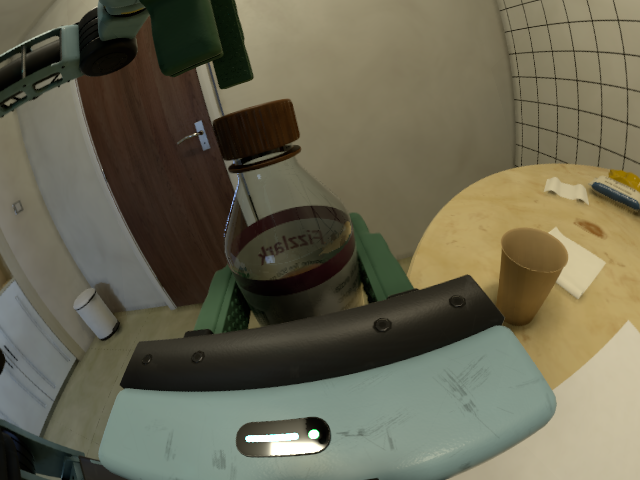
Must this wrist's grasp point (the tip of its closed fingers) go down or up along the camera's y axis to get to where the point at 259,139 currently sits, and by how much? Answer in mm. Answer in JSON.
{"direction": "up", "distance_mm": 33}

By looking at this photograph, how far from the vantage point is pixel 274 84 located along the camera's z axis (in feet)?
3.327

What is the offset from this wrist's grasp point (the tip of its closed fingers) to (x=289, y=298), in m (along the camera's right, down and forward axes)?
(0.002, 0.021, -0.061)

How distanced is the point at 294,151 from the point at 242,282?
0.053 metres

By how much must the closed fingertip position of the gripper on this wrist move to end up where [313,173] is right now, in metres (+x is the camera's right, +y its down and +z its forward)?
(-0.020, -0.336, 1.095)

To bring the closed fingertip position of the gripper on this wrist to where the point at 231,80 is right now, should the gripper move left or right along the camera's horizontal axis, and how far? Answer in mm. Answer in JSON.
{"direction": "left", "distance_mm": 38}

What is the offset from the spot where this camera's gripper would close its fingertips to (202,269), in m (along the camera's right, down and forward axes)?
(-0.716, 0.183, 1.296)

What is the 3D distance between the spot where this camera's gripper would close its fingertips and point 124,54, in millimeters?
383

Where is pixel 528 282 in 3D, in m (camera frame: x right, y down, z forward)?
(0.187, 0.038, 0.171)

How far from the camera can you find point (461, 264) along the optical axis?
1.031 feet

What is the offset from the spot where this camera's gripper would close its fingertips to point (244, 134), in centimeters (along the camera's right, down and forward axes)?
(-1.2, -3.5, -7.7)

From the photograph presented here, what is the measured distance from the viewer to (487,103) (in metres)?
1.062

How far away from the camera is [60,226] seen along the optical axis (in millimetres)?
1249

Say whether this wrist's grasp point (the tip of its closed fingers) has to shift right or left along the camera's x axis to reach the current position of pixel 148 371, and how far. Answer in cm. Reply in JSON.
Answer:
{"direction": "left", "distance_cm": 3.8}

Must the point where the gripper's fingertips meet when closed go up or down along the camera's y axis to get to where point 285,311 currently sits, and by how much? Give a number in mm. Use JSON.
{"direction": "down", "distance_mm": 27}

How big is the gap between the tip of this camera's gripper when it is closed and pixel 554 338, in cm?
28.2

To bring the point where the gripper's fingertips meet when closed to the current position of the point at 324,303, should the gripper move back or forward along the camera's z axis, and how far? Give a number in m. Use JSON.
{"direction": "back", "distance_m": 0.056}

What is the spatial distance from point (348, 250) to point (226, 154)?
58 millimetres

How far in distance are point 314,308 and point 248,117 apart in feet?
0.238

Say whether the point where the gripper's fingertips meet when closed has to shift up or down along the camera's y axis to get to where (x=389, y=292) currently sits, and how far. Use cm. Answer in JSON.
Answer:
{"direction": "down", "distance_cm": 1.8}
